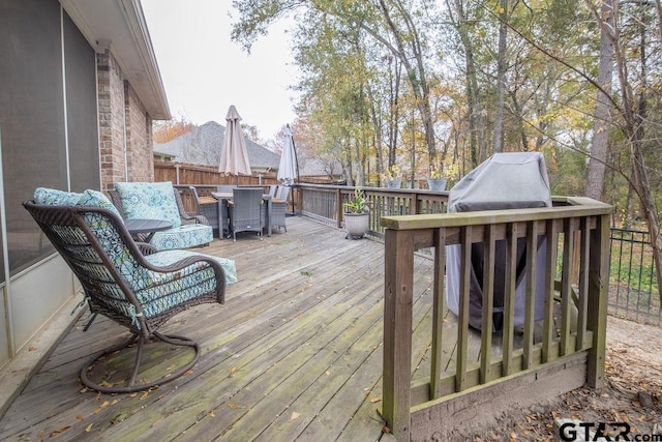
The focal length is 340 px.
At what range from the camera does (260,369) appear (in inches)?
79.0

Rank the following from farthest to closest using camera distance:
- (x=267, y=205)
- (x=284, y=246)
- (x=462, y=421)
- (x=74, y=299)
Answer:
1. (x=267, y=205)
2. (x=284, y=246)
3. (x=74, y=299)
4. (x=462, y=421)

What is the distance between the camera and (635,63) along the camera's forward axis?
3.51 metres

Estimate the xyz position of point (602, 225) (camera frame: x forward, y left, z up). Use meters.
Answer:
(2.05, -1.62, -0.02)

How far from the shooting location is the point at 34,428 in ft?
4.99

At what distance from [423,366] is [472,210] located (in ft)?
3.34

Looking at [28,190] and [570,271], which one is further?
[28,190]

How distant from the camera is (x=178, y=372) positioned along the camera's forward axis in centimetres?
194

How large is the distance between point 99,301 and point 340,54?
1202 cm

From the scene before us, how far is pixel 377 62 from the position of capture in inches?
489

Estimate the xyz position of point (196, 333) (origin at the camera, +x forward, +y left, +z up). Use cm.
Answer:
(247, 97, -81)

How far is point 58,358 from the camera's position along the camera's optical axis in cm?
212

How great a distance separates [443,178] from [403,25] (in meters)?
8.02

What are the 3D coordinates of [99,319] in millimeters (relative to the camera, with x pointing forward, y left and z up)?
(2758, 1853, -787)

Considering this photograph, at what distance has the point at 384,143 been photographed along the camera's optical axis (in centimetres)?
1452

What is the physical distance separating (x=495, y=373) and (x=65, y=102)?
12.9ft

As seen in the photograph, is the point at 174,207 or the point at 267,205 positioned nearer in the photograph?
the point at 174,207

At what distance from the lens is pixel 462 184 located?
8.43 feet

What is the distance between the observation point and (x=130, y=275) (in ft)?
5.72

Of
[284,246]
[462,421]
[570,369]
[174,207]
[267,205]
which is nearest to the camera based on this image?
[462,421]

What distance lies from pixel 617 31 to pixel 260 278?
11.5 feet

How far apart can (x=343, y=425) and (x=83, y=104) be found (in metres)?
3.93

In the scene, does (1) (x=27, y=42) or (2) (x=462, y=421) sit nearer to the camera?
(2) (x=462, y=421)
